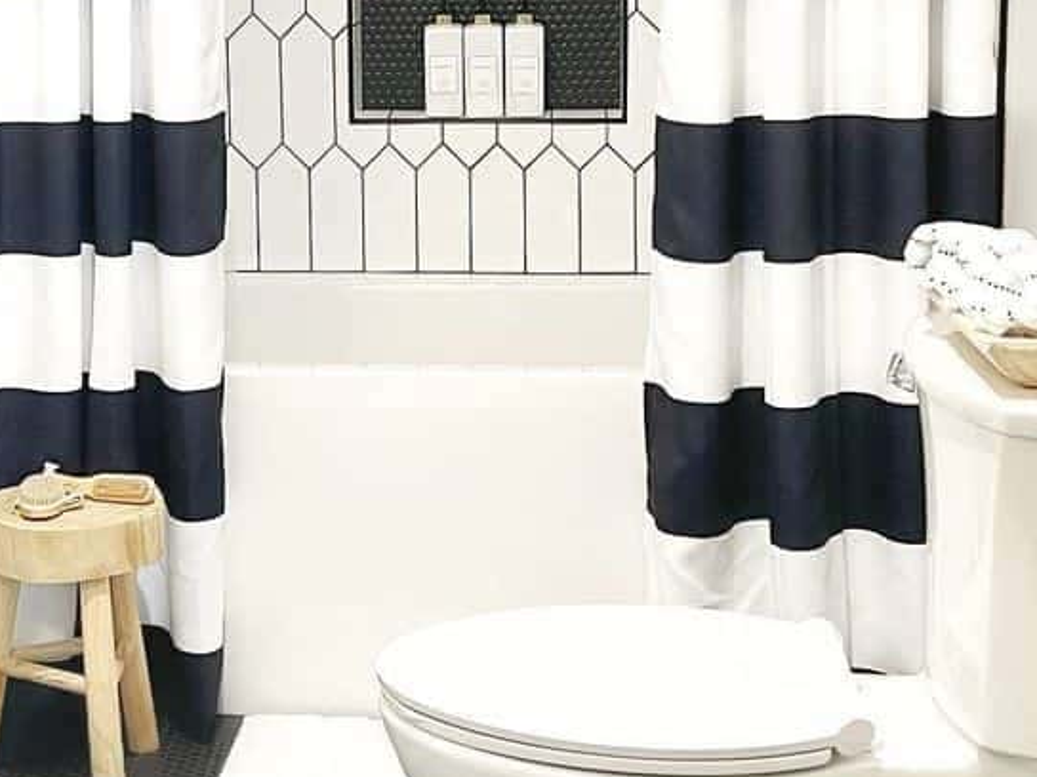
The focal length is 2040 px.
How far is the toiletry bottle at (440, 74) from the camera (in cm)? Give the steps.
Edge pixels: (443, 15), (443, 121)
Real size ≈ 19.3 cm
Size in pixels = 121 - 15 = 106 px
Depth = focal length * real size / size in pixels = 2040 * 19.3 / 106 = 371.4 cm
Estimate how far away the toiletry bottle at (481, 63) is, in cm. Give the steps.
Edge pixels: (483, 15), (483, 122)
Real size ≈ 19.4 cm
Size in pixels = 122 - 15 = 107 px
Depth = focal length * real size / size in pixels = 2040 * 19.4 / 107 = 369.9 cm
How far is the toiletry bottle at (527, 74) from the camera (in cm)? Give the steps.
Edge pixels: (524, 15), (524, 121)
Real size ≈ 19.3 cm
Size in pixels = 121 - 15 = 106 px
Depth = focal length * real size / size in pixels = 2040 * 19.3 / 106 = 371.4 cm
